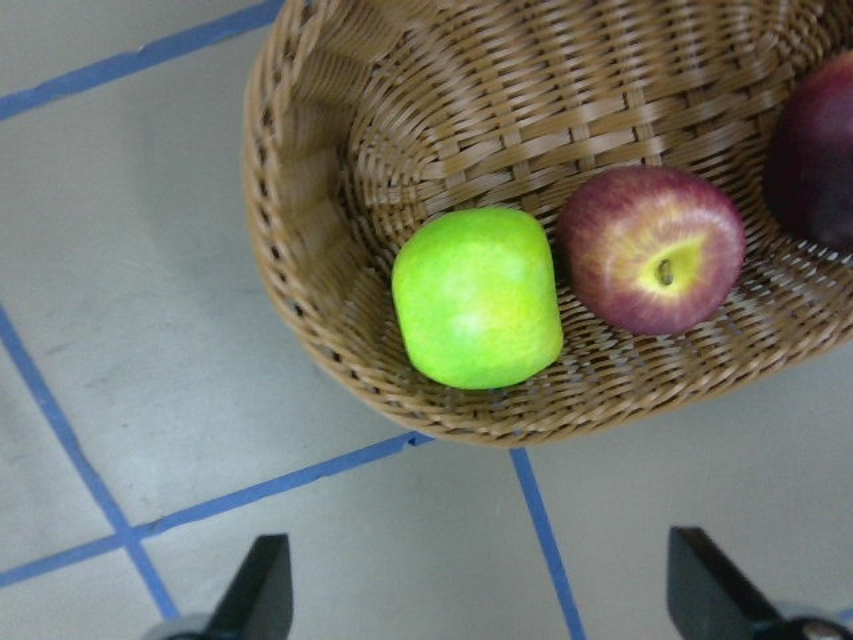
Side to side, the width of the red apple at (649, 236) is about 7.9 centimeters.
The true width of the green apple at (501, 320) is 7.1 centimeters.
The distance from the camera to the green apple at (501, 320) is 26.6 centimeters.
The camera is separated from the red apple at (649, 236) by 26.7 centimeters.
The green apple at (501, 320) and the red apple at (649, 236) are 7.4 centimeters apart.
